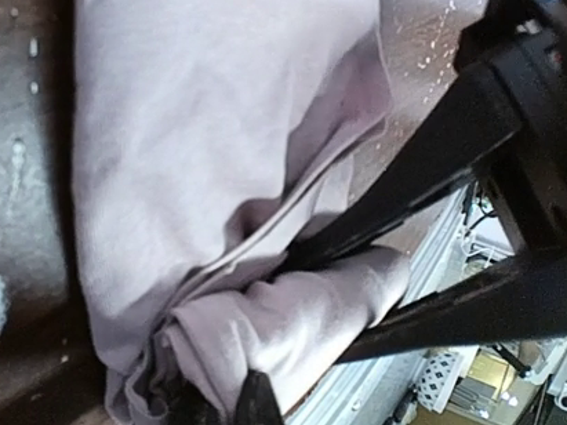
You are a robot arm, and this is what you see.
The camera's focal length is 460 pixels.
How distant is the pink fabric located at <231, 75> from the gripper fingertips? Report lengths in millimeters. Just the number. 67
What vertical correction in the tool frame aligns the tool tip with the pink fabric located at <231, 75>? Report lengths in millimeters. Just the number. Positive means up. 65
